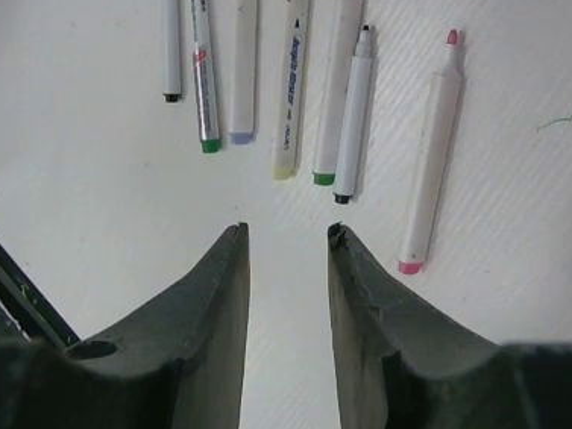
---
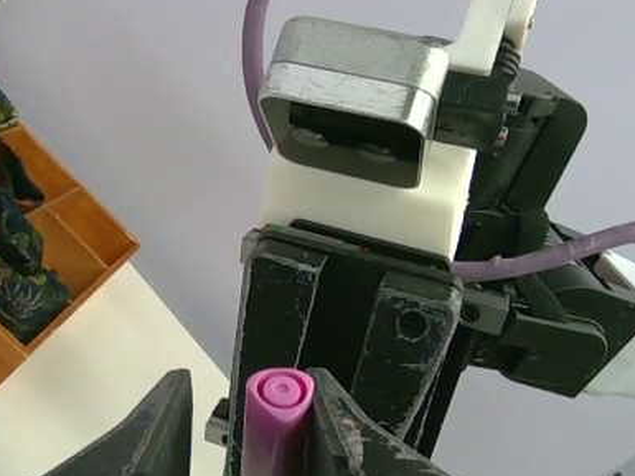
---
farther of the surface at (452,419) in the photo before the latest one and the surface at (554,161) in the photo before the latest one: The surface at (554,161) in the photo before the latest one.
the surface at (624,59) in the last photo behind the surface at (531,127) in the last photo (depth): 44 cm.
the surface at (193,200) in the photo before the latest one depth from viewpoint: 35 cm.
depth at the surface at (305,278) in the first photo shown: 32 cm.
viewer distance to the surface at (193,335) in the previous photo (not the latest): 8 cm.
